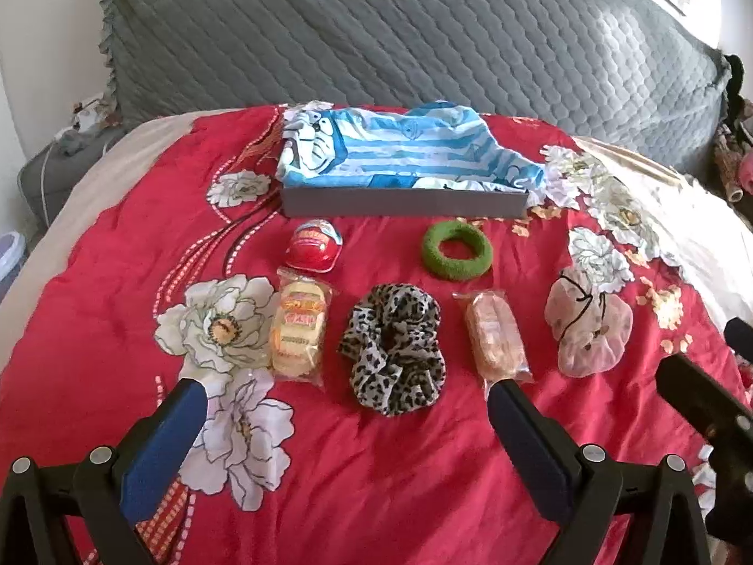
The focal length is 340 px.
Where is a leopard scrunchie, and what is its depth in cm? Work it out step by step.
Location: (392, 349)
Edge pixels: (343, 354), (439, 345)
Apparent size = √((439 - 343)² + (354 - 345)²) = 96 px
Physical size ≈ 7.0 cm
Depth = focal length × physical size / apparent size = 340 × 7.0 / 96 = 24.8 cm
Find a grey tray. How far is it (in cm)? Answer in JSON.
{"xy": [405, 202], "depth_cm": 37.2}
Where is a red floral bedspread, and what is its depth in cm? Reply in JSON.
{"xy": [383, 499], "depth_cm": 18.2}
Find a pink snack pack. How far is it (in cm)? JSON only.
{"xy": [497, 341], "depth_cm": 23.9}
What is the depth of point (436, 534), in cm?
16.1
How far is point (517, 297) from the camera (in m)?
0.292
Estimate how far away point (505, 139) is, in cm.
53.0
